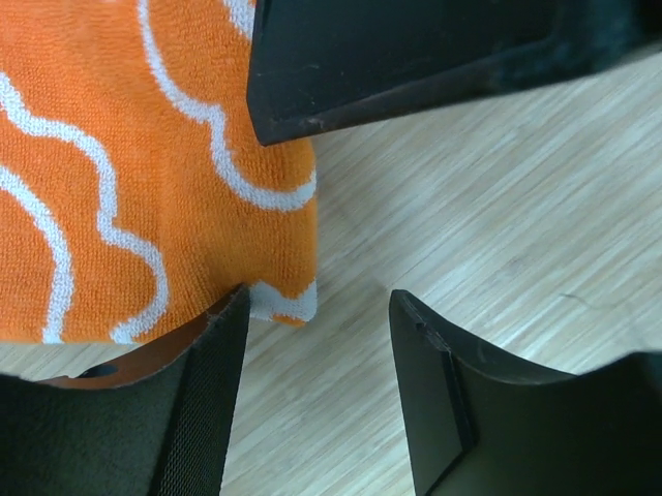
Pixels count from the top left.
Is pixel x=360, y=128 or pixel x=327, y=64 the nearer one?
I'd say pixel x=327, y=64.
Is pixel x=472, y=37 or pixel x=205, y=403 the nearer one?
Pixel x=472, y=37 is in front.
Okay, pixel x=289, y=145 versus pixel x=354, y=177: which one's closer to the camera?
Going with pixel x=289, y=145.
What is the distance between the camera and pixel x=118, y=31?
Depth: 12.9 cm.
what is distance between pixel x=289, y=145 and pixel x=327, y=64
Straight line: 6.5 cm.
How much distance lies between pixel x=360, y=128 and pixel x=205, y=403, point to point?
That's roughly 10.8 cm.
